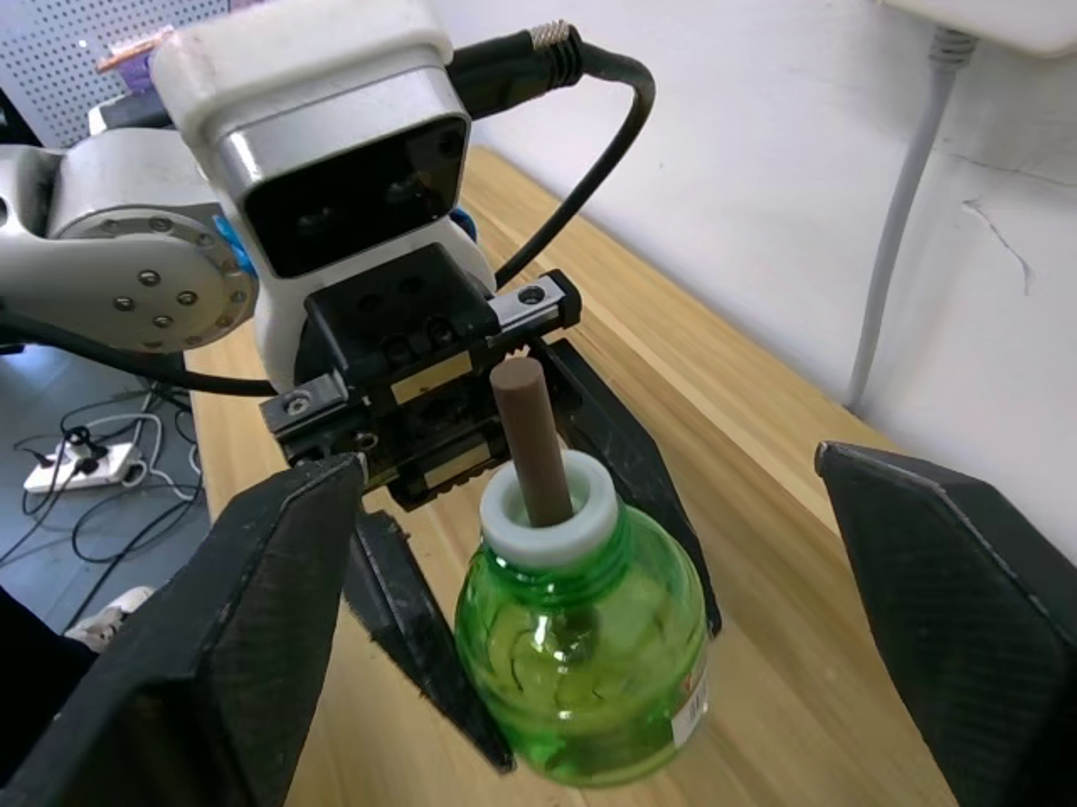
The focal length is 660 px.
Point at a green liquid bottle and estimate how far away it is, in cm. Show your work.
Position in the image: (581, 622)
Edge pixels: (456, 619), (704, 619)
Size in the image = 704 - 456 = 248 px
Actual size ~ 4.1 cm
Distance = focal length * actual size / size in the image = 660 * 4.1 / 248 = 10.9 cm
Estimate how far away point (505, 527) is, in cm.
9.9
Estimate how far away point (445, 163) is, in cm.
12.2
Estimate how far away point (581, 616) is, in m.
0.102
